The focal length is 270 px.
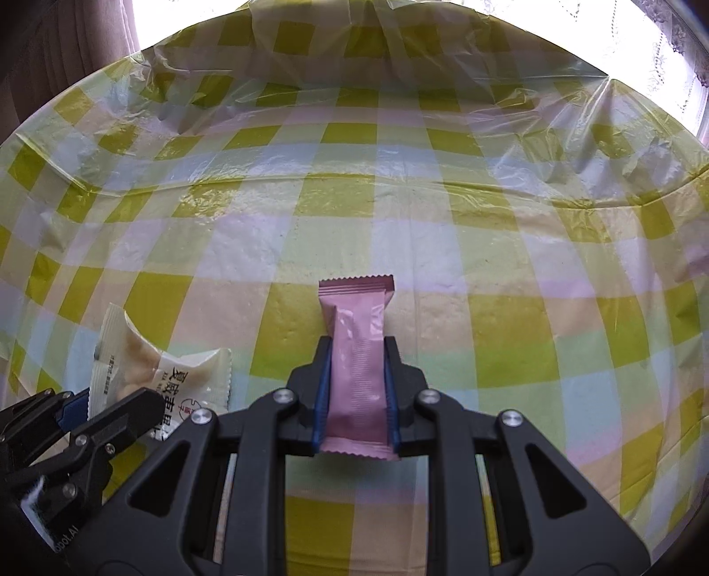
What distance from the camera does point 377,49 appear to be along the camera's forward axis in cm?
28.3

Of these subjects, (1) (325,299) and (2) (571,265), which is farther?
(2) (571,265)

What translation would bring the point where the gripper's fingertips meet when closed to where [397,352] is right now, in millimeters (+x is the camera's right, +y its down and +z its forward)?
(14, -7, -26)

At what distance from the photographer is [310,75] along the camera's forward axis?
0.31 metres

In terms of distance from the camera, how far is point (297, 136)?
25.7 centimetres

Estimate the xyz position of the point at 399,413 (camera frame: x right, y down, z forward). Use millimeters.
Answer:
(12, 41, 73)

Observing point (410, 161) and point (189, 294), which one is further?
point (410, 161)

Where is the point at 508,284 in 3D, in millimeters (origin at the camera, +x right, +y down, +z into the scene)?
(93, 5, 151)

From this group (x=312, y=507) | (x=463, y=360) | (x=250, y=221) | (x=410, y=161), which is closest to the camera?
(x=312, y=507)

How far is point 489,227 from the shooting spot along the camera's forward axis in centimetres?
17.9

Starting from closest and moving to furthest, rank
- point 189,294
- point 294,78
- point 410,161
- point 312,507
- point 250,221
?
point 312,507
point 189,294
point 250,221
point 410,161
point 294,78

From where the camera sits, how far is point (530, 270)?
0.16 m

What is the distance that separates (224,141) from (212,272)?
0.20 meters

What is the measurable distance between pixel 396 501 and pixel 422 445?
2.11 inches

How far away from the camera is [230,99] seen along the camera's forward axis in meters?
0.30

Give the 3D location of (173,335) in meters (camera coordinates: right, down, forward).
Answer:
(-0.108, 0.034, 0.129)

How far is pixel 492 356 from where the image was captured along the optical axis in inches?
4.93

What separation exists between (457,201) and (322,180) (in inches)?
4.20

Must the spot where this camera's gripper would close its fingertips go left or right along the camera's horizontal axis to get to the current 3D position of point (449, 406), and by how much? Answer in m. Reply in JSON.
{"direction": "right", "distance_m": 0.026}

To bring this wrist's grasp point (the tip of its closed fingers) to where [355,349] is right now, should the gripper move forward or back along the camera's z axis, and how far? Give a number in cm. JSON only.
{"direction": "back", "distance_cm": 2.6}

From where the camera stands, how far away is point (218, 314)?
0.14 m

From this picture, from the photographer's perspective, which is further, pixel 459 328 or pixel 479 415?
pixel 459 328

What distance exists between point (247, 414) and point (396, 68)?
417 millimetres

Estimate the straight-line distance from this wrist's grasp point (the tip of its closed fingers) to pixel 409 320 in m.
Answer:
0.03

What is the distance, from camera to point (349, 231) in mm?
173

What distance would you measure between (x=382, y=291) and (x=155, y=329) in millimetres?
138

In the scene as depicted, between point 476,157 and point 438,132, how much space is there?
0.190 feet
